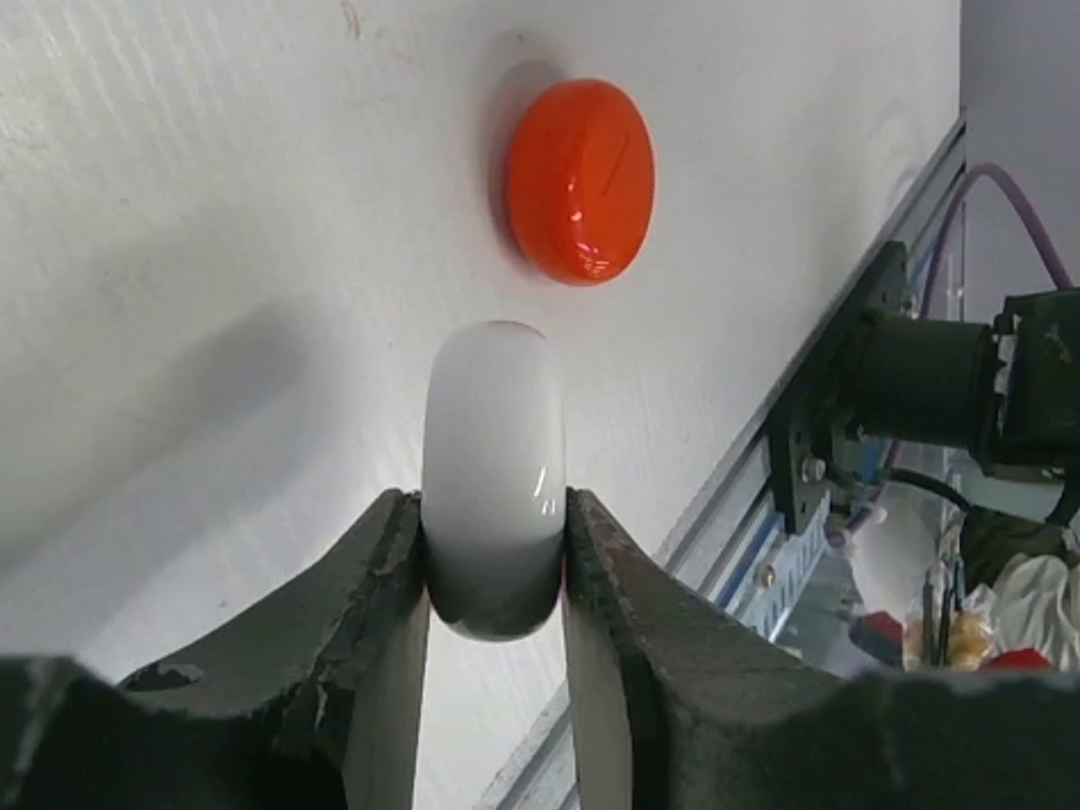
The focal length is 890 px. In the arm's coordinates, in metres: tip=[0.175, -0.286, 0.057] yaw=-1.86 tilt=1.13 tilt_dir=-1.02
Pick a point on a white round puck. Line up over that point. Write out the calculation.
White round puck: pixel (494, 458)
Going straight down, the gripper lands at: (318, 472)
Error right in the image: about -0.024 m, after correcting for the viewing angle (in raw pixels, the point is right of the landing spot)
Error up in the image: about 0.014 m
Image right, in the arm's axes = (cos(yaw), sin(yaw)) = (cos(-1.86), sin(-1.86)) = (-0.285, -0.958)
Image up, in the arm's axes = (-sin(yaw), cos(yaw)) = (0.958, -0.285)
Move = error right * image right + error up * image up = -0.024 * (-0.285, -0.958) + 0.014 * (0.958, -0.285) = (0.020, 0.019) m
New position = tip + move = (0.175, -0.286) + (0.020, 0.019) = (0.195, -0.267) m
Length of the move = sqrt(0.020^2 + 0.019^2) = 0.028 m
Already lined up (within 0.02 m)? 0.028 >= 0.02, so no
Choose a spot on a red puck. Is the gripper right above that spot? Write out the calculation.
Red puck: pixel (578, 180)
Going straight down, the gripper lands at: (318, 472)
Error right in the image: about 0.060 m
Error up in the image: about 0.059 m
Image right, in the arm's axes = (cos(yaw), sin(yaw)) = (cos(-1.86), sin(-1.86)) = (-0.285, -0.958)
Image up, in the arm's axes = (-sin(yaw), cos(yaw)) = (0.958, -0.285)
Move = error right * image right + error up * image up = 0.060 * (-0.285, -0.958) + 0.059 * (0.958, -0.285) = (0.039, -0.074) m
New position = tip + move = (0.175, -0.286) + (0.039, -0.074) = (0.214, -0.360) m
Length of the move = sqrt(0.039^2 + (-0.074)^2) = 0.084 m
Lined up (within 0.02 m)? 0.084 >= 0.02, so no
